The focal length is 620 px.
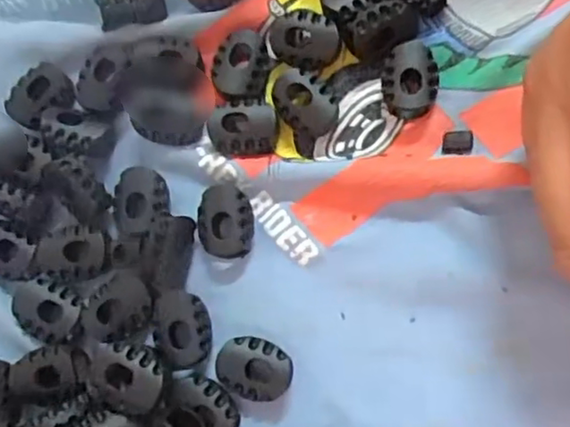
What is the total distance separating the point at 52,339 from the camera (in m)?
0.19

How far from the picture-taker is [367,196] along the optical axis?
18.7 cm

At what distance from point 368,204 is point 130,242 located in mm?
74

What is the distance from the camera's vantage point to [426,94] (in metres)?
0.19

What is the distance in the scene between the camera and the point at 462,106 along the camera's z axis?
19.2 cm

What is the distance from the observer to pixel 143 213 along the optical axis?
0.627ft

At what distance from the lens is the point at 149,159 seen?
201 millimetres

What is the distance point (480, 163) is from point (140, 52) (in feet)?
0.37

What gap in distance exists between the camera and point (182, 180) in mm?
200

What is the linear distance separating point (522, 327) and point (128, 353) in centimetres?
11.3

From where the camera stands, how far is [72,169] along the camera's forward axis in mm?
189

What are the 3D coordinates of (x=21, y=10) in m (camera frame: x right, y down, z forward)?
(-0.089, -0.069, 0.212)

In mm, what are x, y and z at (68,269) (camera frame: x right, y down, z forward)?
(-66, 17, 192)

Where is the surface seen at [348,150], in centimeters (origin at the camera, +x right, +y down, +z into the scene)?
(2.0, -2.0, 19.6)

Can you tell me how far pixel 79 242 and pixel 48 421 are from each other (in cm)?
5.2

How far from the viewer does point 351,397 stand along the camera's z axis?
0.600 feet

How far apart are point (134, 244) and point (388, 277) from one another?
0.08 m

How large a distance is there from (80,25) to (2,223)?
0.231 feet
